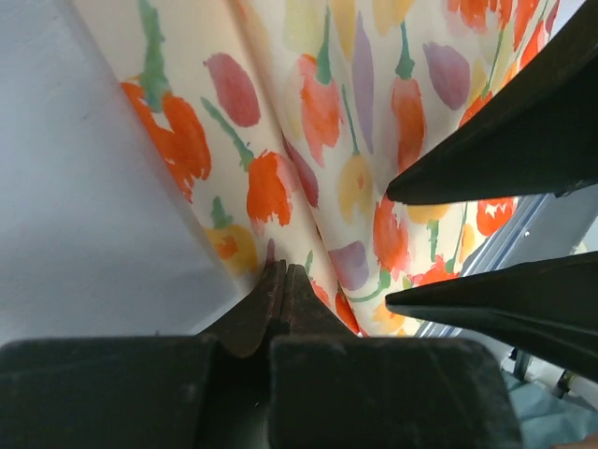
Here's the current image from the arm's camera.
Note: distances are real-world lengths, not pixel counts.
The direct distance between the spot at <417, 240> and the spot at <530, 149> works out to 6.9 centimetres.
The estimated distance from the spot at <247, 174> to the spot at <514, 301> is 8.1 centimetres.
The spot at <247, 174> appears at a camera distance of 11.5 centimetres.
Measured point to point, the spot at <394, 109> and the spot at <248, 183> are 6.5 centimetres apart.
